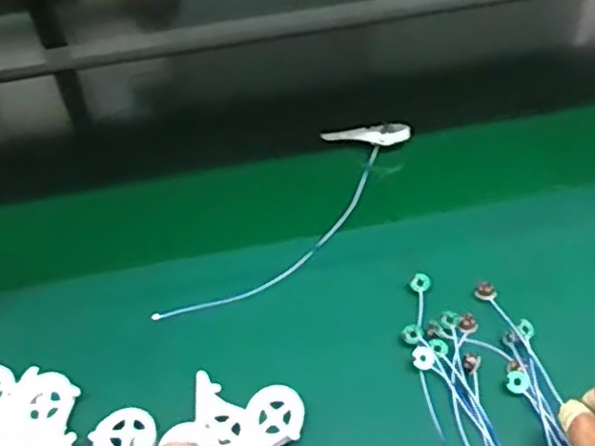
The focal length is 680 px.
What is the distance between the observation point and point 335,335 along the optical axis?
573 millimetres

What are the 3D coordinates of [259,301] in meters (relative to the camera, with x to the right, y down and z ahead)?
(-0.034, 0.071, 0.607)

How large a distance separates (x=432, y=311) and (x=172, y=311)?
230mm

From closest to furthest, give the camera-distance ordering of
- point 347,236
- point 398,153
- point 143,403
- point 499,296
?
point 143,403, point 499,296, point 347,236, point 398,153

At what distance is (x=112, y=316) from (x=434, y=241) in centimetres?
30.6

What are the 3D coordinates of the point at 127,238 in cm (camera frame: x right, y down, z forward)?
(-18.6, 1.8, 74.6)

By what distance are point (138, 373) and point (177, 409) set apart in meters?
0.06

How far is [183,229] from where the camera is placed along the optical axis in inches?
30.01

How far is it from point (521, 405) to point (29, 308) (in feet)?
1.45

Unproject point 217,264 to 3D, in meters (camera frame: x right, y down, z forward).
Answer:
(-0.076, 0.040, 0.650)

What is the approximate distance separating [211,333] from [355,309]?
0.13m

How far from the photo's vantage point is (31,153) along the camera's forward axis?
1387mm

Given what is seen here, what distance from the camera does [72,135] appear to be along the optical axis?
1.40 meters

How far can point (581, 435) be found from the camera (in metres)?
0.44

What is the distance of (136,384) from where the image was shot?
0.55 m

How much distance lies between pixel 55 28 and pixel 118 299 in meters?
1.04

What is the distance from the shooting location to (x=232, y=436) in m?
0.49

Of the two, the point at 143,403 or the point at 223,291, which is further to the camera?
the point at 223,291

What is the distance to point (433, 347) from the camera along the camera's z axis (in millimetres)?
559

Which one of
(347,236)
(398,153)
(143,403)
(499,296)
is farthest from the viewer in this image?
(398,153)

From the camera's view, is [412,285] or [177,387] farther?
[412,285]

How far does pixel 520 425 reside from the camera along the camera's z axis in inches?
20.02

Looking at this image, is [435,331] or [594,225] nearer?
[435,331]
